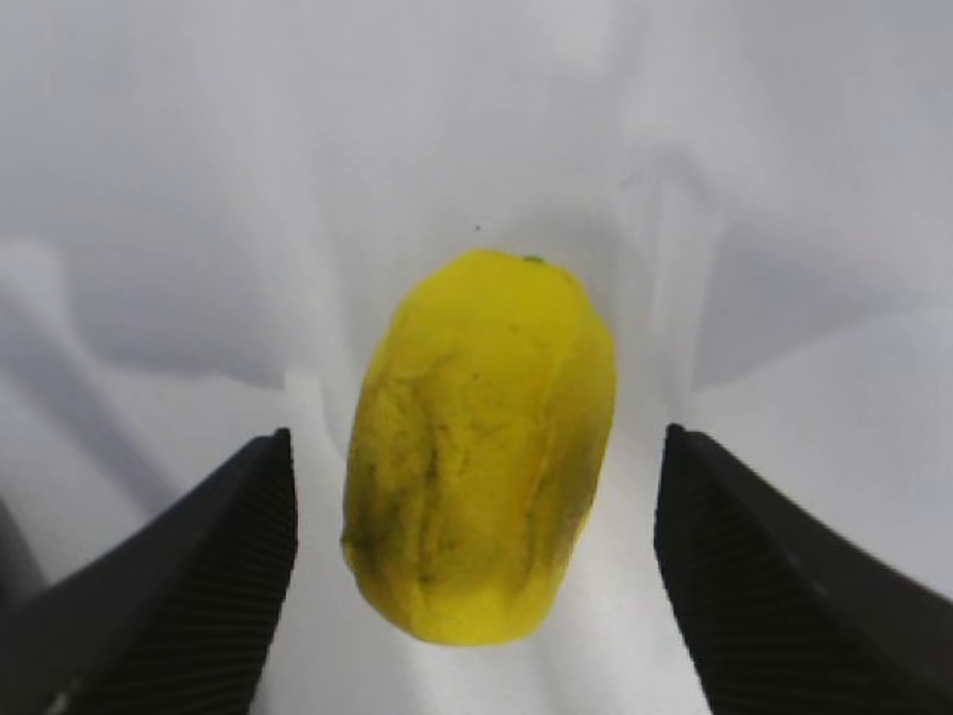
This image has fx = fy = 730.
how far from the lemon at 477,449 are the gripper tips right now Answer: 0.017 meters.
